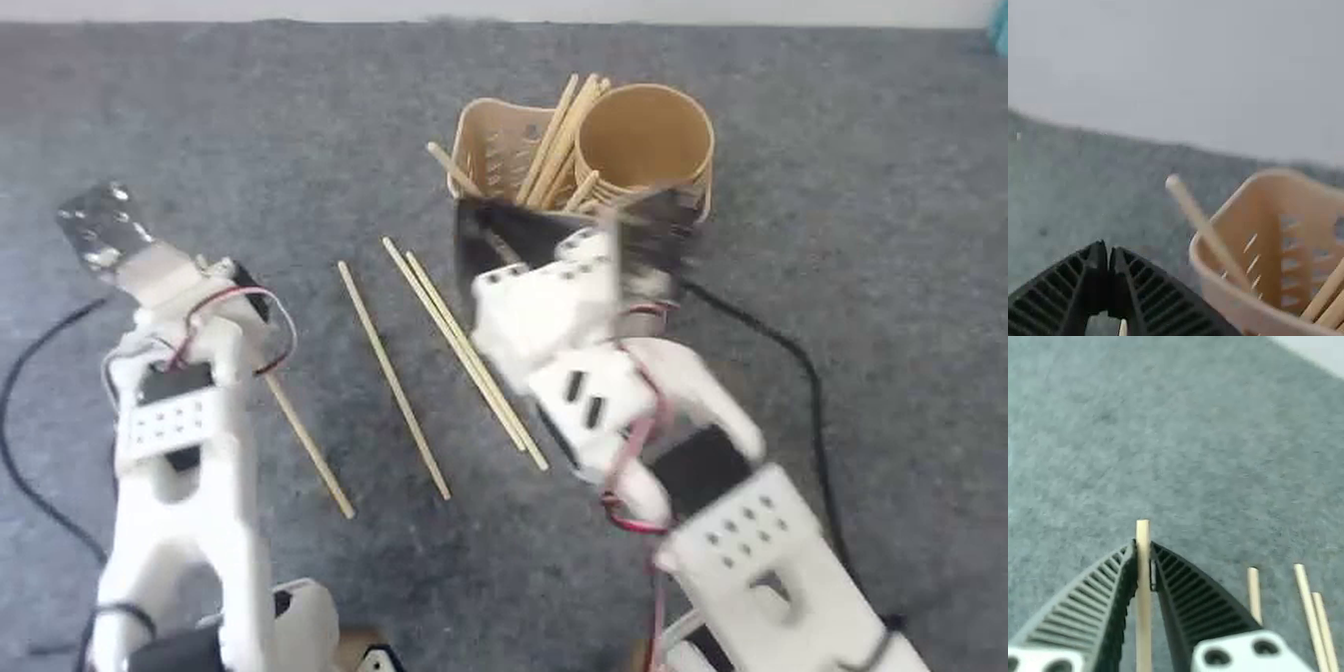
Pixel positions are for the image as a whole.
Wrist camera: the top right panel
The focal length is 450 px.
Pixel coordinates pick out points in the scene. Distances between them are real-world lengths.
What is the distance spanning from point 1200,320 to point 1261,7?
0.393 m

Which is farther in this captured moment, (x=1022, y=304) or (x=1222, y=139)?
(x=1222, y=139)

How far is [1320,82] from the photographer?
0.452 metres

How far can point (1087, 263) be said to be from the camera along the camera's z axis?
0.376 ft

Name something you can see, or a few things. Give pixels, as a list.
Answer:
- tan slotted basket (1279, 254)

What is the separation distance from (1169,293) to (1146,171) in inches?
16.82

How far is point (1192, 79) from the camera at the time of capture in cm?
52.1

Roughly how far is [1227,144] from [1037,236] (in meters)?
0.252

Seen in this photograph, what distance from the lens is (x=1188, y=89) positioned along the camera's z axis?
533 mm

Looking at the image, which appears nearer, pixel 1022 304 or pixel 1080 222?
pixel 1022 304

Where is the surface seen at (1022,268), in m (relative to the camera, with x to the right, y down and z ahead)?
(-0.155, 0.102, 0.442)

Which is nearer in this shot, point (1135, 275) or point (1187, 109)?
point (1135, 275)

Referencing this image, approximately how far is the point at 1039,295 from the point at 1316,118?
42.5 centimetres

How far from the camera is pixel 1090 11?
53.6cm

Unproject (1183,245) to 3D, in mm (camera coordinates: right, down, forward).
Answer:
(6, 74, 437)

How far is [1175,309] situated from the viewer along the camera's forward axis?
100 mm

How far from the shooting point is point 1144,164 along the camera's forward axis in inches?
21.52

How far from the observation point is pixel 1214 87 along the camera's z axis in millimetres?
513
